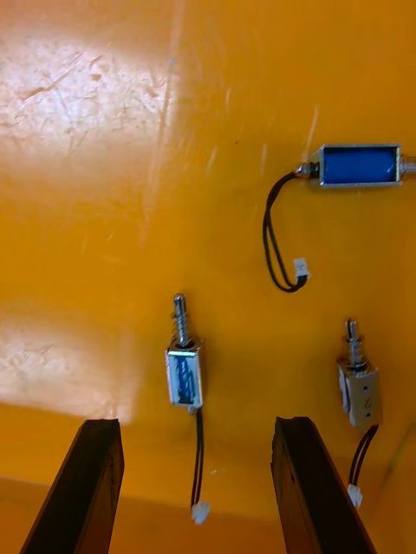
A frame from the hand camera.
- Depth of point column 94, row 322 from the viewer, in inches? A rough figure will do. Number only.
= 6
- What's the difference between how far point column 111, row 405 is and how far point column 297, row 279 is from the camera, in inches? A rough figure will do. Number only.
= 1
- Distance of point column 65, row 321 relative to point column 217, row 544, in inches? A rough figure will do. Number only.
= 6
- Now find how far point column 94, row 322 is from point column 297, row 279. Measure in inches. A rough figure will do. Number only.
= 4
